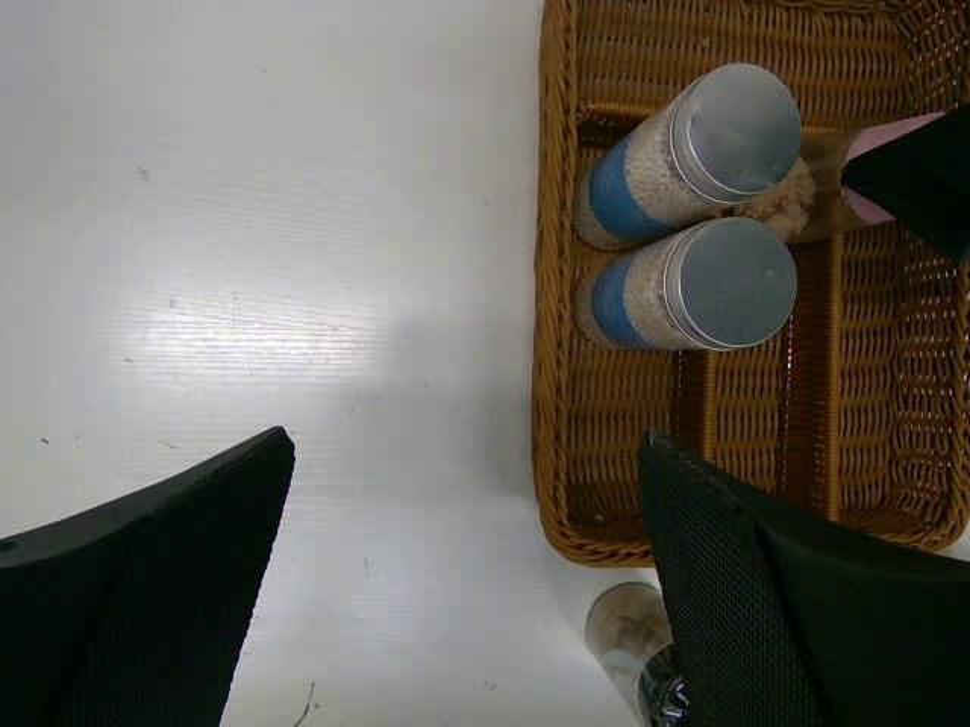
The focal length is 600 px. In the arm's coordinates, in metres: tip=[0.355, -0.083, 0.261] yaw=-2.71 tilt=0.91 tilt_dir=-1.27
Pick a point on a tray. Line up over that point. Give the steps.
Tray: pixel (854, 455)
Spot straight below the gripper: (412, 400)
Offset right in the picture ≈ 0.322 m
Offset up in the picture ≈ -0.038 m
Picture right, in the arm's axes = (cos(yaw), sin(yaw)) = (cos(-2.71), sin(-2.71)) = (-0.908, -0.418)
Picture up, in the arm's axes = (-sin(yaw), cos(yaw)) = (0.418, -0.908)
Move = offset right × picture right + offset up × picture up = 0.322 × (-0.908, -0.418) + (-0.038) × (0.418, -0.908) = (-0.308, -0.100) m
New position = tip + move = (0.355, -0.083) + (-0.308, -0.100) = (0.047, -0.183) m
Distance to move = √((-0.308)² + (-0.100)²) = 0.324 m
Lined up before the move (within 0.02 m)? 0.324 ≥ 0.02, so no
